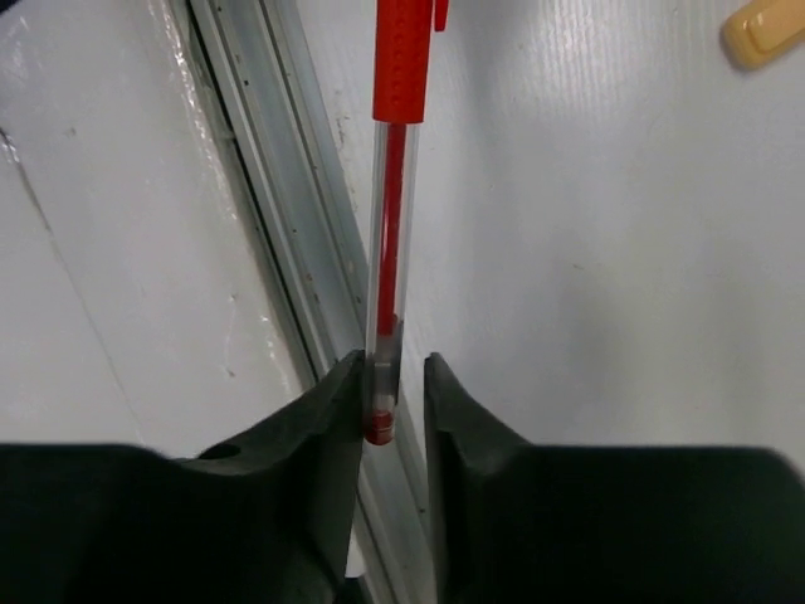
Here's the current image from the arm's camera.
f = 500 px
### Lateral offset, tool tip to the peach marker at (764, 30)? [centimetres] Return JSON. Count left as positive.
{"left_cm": -13.9}

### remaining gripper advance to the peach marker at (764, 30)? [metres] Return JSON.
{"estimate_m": 0.119}

